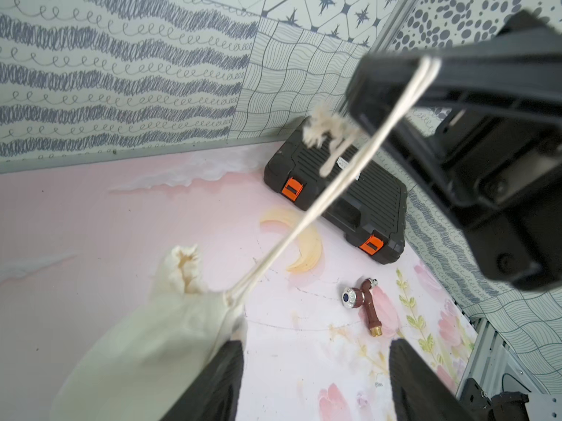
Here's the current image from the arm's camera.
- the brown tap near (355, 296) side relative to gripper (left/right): right
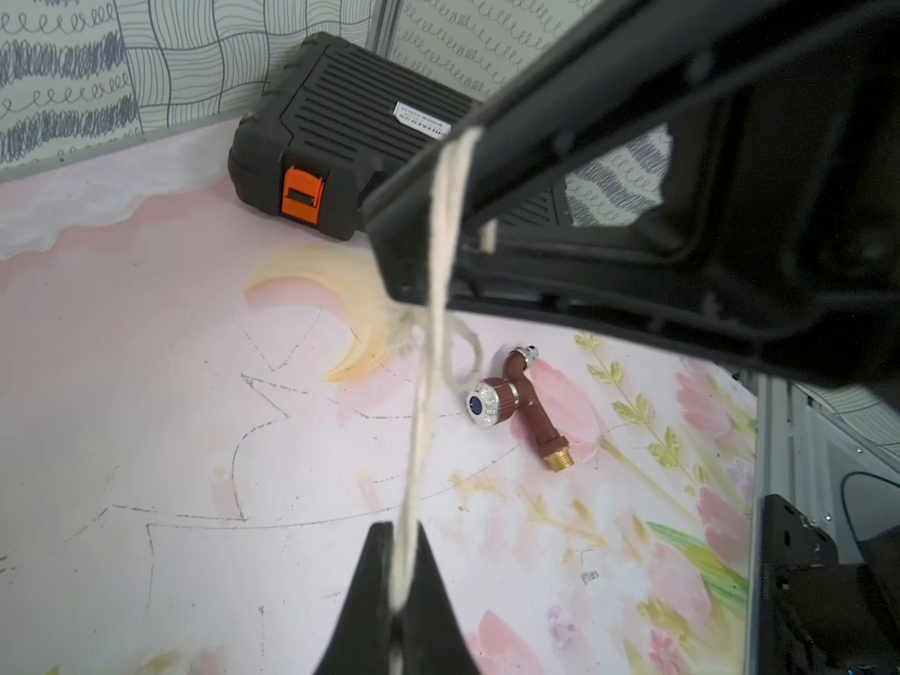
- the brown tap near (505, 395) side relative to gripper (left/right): right
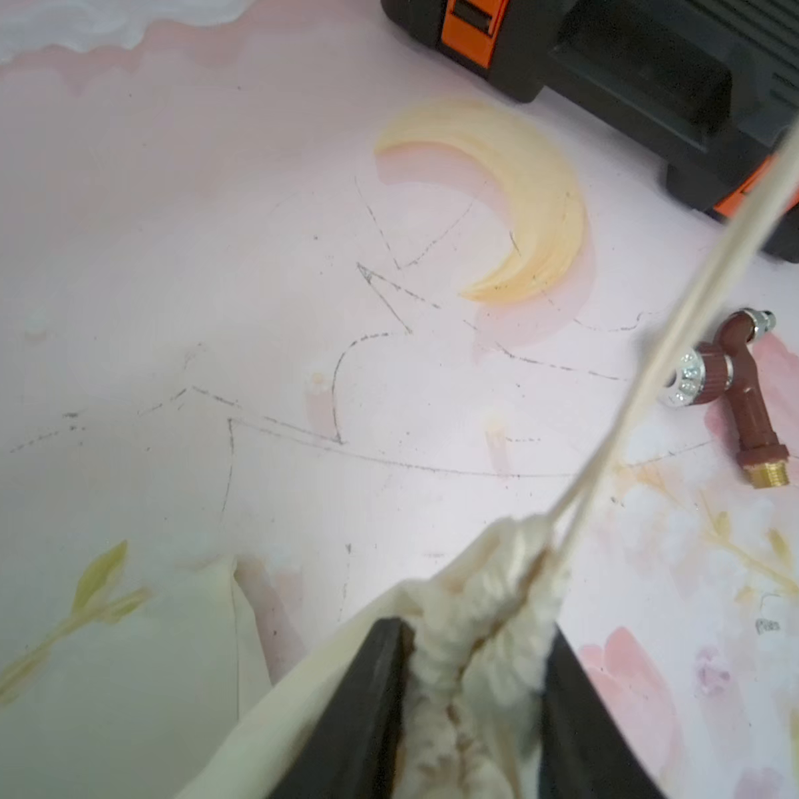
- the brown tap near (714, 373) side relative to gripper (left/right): right
